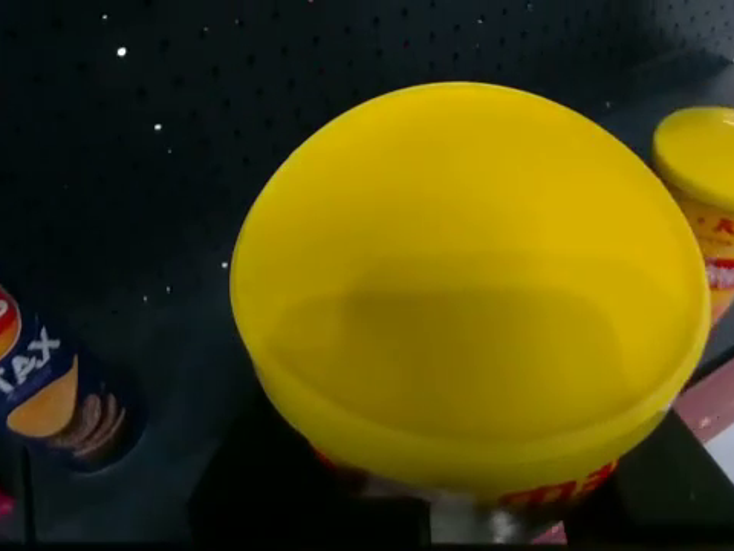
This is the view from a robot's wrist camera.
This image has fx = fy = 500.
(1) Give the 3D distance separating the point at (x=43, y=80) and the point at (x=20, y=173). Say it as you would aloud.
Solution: seven centimetres
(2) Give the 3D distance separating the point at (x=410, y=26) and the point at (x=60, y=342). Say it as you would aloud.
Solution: thirty-five centimetres
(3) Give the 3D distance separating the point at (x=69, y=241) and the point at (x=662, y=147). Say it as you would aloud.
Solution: forty centimetres
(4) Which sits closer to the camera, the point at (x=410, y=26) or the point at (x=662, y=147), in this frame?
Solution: the point at (x=662, y=147)
